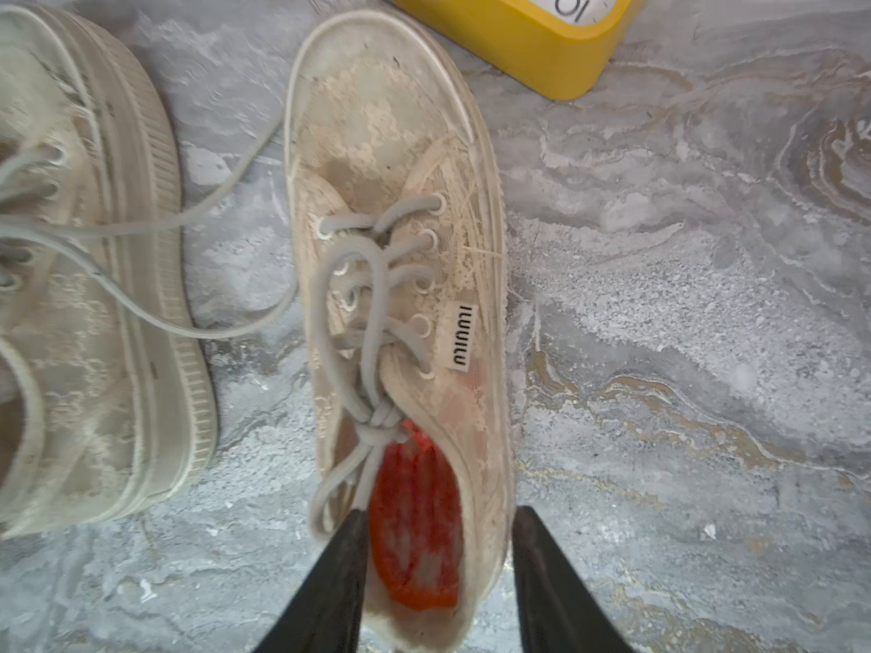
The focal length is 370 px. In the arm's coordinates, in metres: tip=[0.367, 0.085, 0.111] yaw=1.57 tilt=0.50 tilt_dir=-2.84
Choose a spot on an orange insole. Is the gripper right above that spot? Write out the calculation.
Orange insole: at (429, 574)
Where the gripper would land: (457, 488)
Error right in the picture ≈ -0.009 m
Error up in the picture ≈ -0.027 m
Picture right, in the arm's axes = (cos(yaw), sin(yaw)) = (cos(1.57), sin(1.57)) = (0.001, 1.000)
Picture up, in the arm's axes = (-sin(yaw), cos(yaw)) = (-1.000, 0.001)
Move = error right · picture right + error up · picture up = -0.009 · (0.001, 1.000) + (-0.027) · (-1.000, 0.001) = (0.027, -0.009) m
New position = tip + move = (0.367, 0.085) + (0.027, -0.009) = (0.394, 0.076) m
Distance to move = √(0.027² + (-0.009)²) = 0.028 m
Lined up (within 0.02 m)? 0.028 ≥ 0.02, so no
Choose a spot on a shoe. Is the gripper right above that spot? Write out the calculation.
Shoe: at (393, 180)
Where the gripper would land: (457, 488)
Error right in the picture ≈ -0.032 m
Error up in the picture ≈ 0.106 m
Picture right, in the arm's axes = (cos(yaw), sin(yaw)) = (cos(1.57), sin(1.57)) = (0.001, 1.000)
Picture up, in the arm's axes = (-sin(yaw), cos(yaw)) = (-1.000, 0.001)
Move = error right · picture right + error up · picture up = -0.032 · (0.001, 1.000) + 0.106 · (-1.000, 0.001) = (-0.106, -0.032) m
New position = tip + move = (0.367, 0.085) + (-0.106, -0.032) = (0.261, 0.053) m
Distance to move = √((-0.106)² + (-0.032)²) = 0.111 m
Lined up (within 0.02 m)? 0.111 ≥ 0.02, so no
